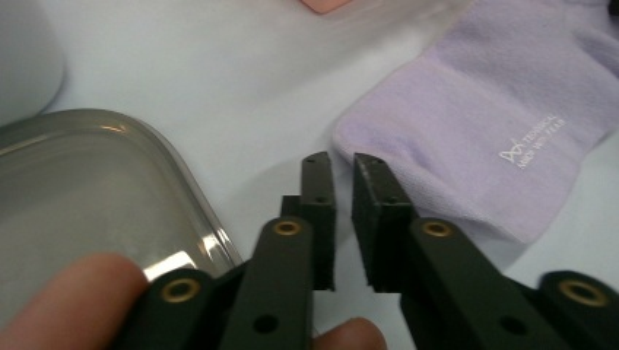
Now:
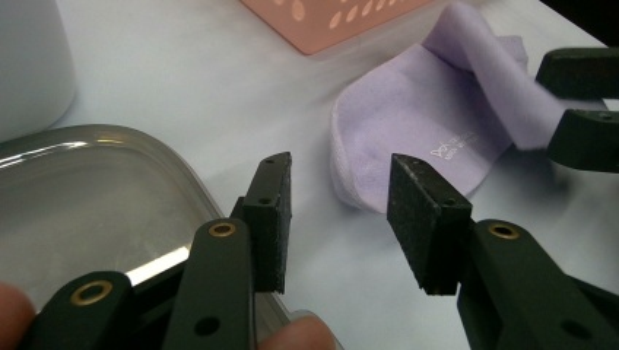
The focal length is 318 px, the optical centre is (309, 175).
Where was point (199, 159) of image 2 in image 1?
[190, 142]
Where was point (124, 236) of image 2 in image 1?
[104, 230]
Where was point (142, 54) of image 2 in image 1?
[137, 28]
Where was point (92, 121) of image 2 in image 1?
[82, 105]
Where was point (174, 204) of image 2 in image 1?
[157, 194]
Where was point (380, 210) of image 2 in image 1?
hidden
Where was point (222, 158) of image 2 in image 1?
[215, 140]
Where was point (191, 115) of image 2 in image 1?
[185, 93]
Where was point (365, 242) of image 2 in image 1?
hidden
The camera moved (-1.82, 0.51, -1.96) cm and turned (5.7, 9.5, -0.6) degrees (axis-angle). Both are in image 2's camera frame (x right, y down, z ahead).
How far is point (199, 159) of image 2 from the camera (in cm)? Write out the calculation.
Same point in image 1: (190, 142)
Lens distortion: small
Corrected for the turn = (190, 142) rotated by (-5.7, -9.5, 0.6) degrees = (126, 171)
Disparity in x = 126 - 199 = -73 px
Pixels from centre = 126 - 309 = -183 px
Depth = (focal length * move right - pixels from centre * move ahead) / disparity = (318 * (-1.82) - (-183) * (-1.96)) / (-73) = (-578.76 - 358.68) / (-73) = -937.44 / (-73) = 12.8 cm
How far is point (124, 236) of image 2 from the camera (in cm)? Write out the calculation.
Same point in image 1: (104, 230)
Lens distortion: small
Corrected for the turn = (104, 230) rotated by (-5.7, -9.5, 0.6) degrees = (12, 271)
Disparity in x = 12 - 124 = -112 px
Pixels from centre = 12 - 309 = -297 px
Depth = (focal length * move right - pixels from centre * move ahead) / disparity = (318 * (-1.82) - (-297) * (-1.96)) / (-112) = (-578.76 - 582.12) / (-112) = -1160.88 / (-112) = 10.4 cm
